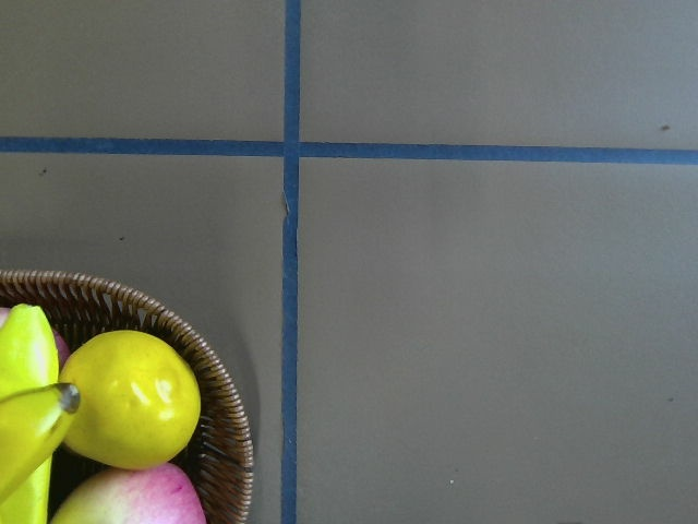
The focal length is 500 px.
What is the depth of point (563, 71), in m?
0.348
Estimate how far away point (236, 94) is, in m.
0.334
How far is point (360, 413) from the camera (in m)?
0.344
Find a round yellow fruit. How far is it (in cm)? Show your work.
Position in the image: (136, 417)
Endpoints: (125, 329), (137, 469)
Apparent span = sqrt((137 - 125)^2 + (469 - 329)^2) = 141 px
Actual span ≈ 7.4 cm
Distance = focal length * actual span / apparent span = 500 * 7.4 / 141 = 26.2 cm
